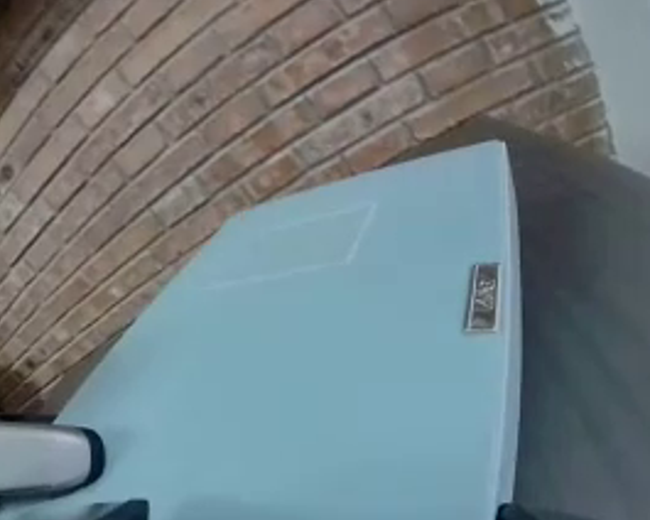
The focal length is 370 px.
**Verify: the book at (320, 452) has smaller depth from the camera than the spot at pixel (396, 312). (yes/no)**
Yes.

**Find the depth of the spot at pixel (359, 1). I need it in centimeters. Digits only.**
54.3

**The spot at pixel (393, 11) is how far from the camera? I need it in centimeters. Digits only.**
54.7

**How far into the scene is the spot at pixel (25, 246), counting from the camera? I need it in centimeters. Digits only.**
72.5

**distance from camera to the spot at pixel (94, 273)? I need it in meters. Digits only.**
0.755

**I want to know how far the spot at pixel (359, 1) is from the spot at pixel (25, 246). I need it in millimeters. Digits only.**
833

